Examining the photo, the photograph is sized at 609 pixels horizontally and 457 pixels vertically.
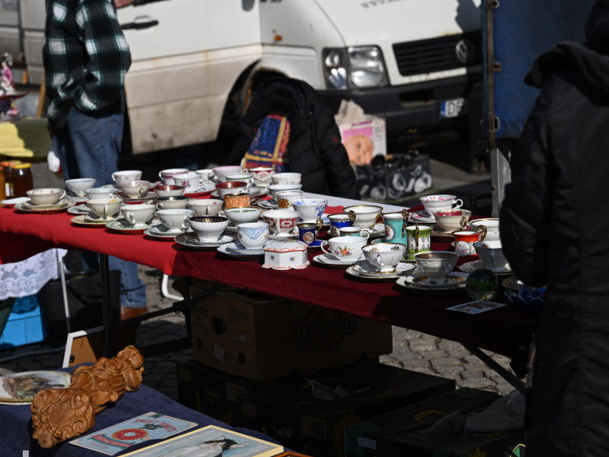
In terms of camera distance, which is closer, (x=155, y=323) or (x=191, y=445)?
(x=191, y=445)

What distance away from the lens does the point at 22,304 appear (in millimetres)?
5802

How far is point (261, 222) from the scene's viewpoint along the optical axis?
11.7ft

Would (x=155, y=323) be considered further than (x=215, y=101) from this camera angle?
No

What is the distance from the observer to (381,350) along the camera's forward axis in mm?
4424

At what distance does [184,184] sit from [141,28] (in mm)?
4324

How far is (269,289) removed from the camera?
3.25 metres

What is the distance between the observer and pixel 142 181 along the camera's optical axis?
4673mm

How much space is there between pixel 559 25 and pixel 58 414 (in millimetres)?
3972

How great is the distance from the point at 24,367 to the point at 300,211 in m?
2.49

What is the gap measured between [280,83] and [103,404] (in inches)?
117

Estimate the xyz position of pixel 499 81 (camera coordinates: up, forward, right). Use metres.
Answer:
(0.93, 6.46, 1.23)

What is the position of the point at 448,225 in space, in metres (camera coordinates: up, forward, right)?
(0.01, 3.57, 0.51)

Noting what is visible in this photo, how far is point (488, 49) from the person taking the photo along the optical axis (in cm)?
651

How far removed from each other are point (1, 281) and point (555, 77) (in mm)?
3890

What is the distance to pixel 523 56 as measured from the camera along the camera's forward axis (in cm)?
634

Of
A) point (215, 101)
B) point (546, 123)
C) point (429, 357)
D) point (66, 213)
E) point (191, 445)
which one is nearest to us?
point (546, 123)

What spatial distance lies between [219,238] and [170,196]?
0.76 m

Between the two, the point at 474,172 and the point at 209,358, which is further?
the point at 474,172

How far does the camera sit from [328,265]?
3.28 m

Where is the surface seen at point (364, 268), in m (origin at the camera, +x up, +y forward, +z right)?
(-0.12, 3.18, 0.19)

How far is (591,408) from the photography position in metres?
2.37

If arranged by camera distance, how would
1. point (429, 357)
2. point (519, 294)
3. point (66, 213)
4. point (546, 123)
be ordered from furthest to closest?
point (429, 357) > point (66, 213) > point (519, 294) > point (546, 123)
